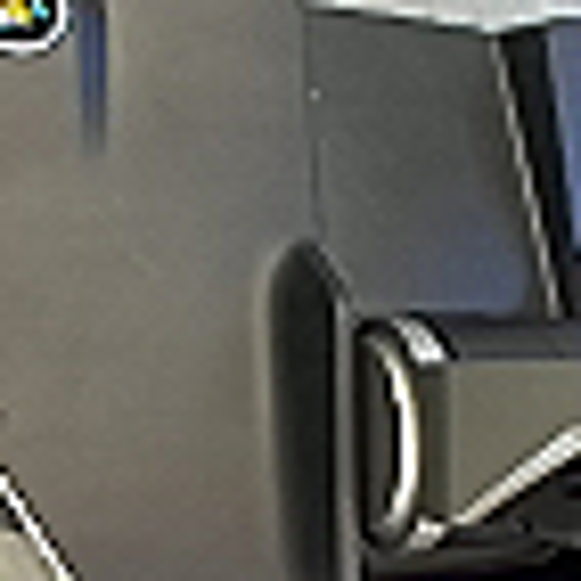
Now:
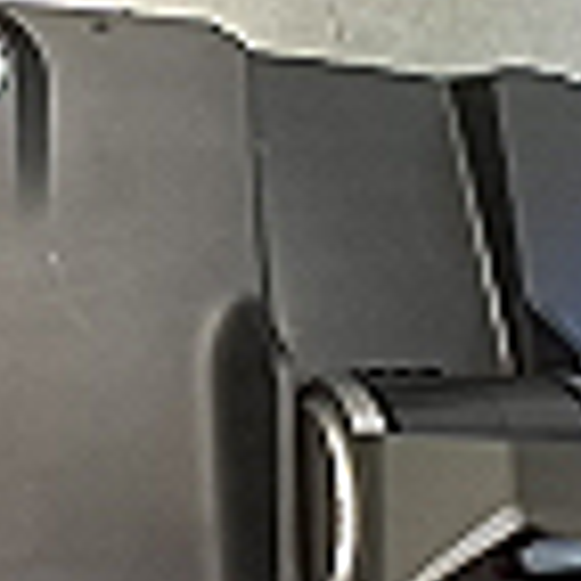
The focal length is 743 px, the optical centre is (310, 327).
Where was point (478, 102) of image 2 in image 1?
[527, 53]
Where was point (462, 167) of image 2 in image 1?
[511, 119]
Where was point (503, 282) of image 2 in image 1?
[552, 230]
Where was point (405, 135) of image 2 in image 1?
[454, 86]
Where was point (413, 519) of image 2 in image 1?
[478, 441]
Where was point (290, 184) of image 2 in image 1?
[342, 132]
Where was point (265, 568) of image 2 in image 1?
[324, 500]
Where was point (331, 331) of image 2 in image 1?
[382, 277]
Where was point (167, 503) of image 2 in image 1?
[228, 436]
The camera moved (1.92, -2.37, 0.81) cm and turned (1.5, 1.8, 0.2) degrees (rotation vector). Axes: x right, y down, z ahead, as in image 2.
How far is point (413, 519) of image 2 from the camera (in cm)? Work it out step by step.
In image 1: (478, 441)
Lens distortion: small
Corrected for the turn = (478, 441) rotated by (-1.5, -1.8, -0.2) degrees = (455, 460)
Shift in y = 460 - 519 = -59 px
Pixels from centre = 460 - 327 = 133 px
Depth = (focal length × move down - pixels from centre × move ahead) / shift = (743 × (-2.37) - 133 × 0.81) / (-59) = (-1760.91 - 107.73) / (-59) = -1868.64 / (-59) = 31.7 cm
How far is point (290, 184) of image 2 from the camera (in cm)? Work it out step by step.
In image 1: (342, 132)
Lens distortion: small
Corrected for the turn = (342, 132) rotated by (-1.5, -1.8, -0.2) degrees = (318, 153)
Shift in y = 153 - 184 = -31 px
Pixels from centre = 153 - 327 = -174 px
Depth = (focal length × move down - pixels from centre × move ahead) / shift = (743 × (-2.37) - (-174) × 0.81) / (-31) = (-1760.91 - (-140.94)) / (-31) = -1619.97 / (-31) = 52.3 cm
